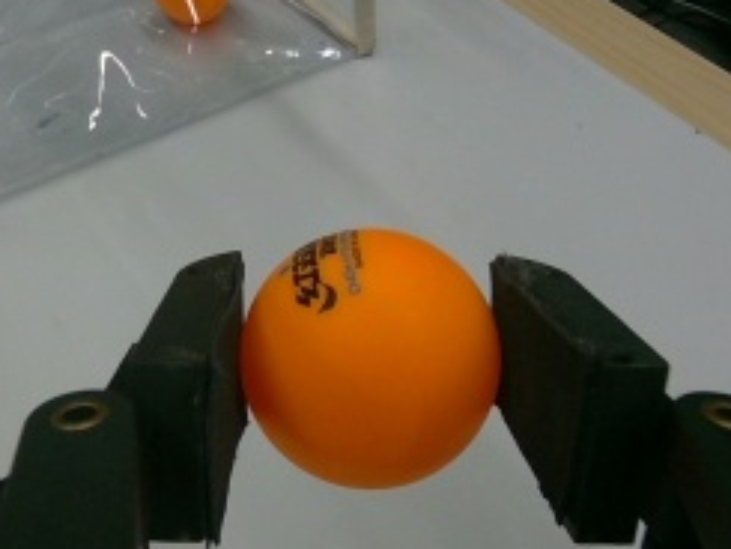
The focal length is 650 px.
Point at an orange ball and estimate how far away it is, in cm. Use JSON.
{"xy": [371, 356], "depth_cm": 8.1}
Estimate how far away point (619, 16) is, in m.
0.42
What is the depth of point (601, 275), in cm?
25.8
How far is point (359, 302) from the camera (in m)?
0.08
